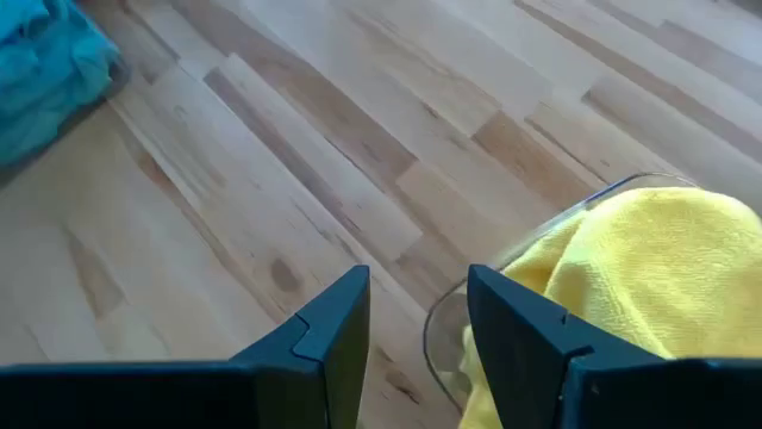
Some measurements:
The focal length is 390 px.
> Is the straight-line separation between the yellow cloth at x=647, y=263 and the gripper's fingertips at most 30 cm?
Yes.
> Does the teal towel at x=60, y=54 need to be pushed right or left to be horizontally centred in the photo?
Right.
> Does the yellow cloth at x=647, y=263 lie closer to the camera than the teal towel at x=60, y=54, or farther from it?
Closer.
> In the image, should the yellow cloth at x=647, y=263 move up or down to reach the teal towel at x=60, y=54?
Up.
